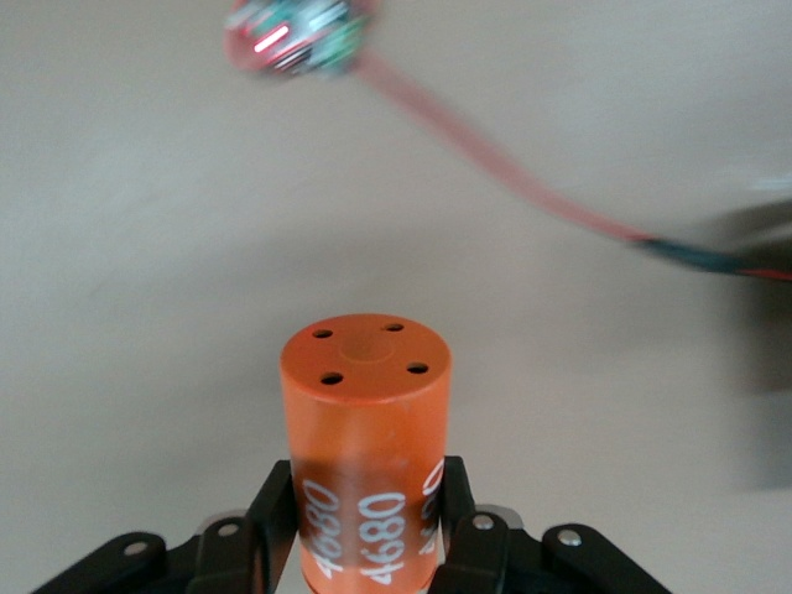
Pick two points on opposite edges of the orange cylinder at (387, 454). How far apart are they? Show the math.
Real size ~ 3.9 cm
Edge pixels: (291, 454), (443, 454)
Size in the image = 443 - 291 = 152 px
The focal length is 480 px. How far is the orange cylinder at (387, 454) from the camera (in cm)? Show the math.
Depth = focal length * real size / size in the image = 480 * 3.9 / 152 = 12.3 cm
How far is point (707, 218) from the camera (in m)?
0.27
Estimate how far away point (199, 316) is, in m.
0.33
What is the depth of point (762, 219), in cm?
26.2
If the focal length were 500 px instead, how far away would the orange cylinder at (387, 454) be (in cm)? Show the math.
Depth = focal length * real size / size in the image = 500 * 3.9 / 152 = 12.8 cm
